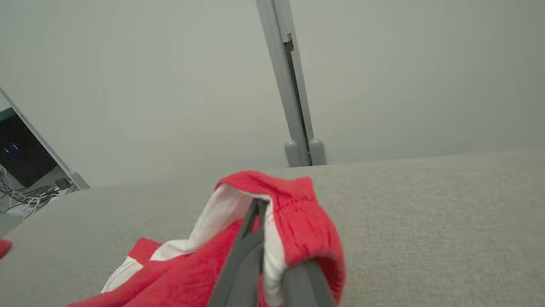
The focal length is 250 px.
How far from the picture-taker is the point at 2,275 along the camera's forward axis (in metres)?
0.312

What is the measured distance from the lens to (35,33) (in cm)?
66.1

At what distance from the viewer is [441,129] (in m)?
0.575

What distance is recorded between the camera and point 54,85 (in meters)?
0.749

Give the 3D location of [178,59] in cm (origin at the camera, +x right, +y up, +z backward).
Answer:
(-23.5, 23.2, -62.6)

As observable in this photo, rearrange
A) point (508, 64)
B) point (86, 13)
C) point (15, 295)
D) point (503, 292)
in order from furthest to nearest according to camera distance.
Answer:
1. point (86, 13)
2. point (508, 64)
3. point (15, 295)
4. point (503, 292)

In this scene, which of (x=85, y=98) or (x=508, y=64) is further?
(x=85, y=98)

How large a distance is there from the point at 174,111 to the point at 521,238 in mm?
736

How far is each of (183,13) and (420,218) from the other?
604 millimetres

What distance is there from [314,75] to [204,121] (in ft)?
1.086

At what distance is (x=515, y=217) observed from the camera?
205 mm

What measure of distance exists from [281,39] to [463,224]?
0.490 meters

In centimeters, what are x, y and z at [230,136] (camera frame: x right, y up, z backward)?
(-12.3, 4.9, -72.0)

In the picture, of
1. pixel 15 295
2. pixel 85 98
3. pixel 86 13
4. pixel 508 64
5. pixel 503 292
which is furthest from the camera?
pixel 85 98

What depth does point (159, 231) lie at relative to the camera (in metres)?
0.301

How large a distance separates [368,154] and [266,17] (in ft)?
1.322

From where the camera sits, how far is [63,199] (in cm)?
50.3

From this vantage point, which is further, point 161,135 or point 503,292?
point 161,135

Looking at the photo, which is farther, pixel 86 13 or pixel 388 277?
pixel 86 13

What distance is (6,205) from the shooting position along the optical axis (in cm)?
150.2

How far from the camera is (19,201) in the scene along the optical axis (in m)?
1.459

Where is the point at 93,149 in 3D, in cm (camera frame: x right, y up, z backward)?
(-65.5, 1.4, -87.7)

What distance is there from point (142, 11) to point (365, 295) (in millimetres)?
696
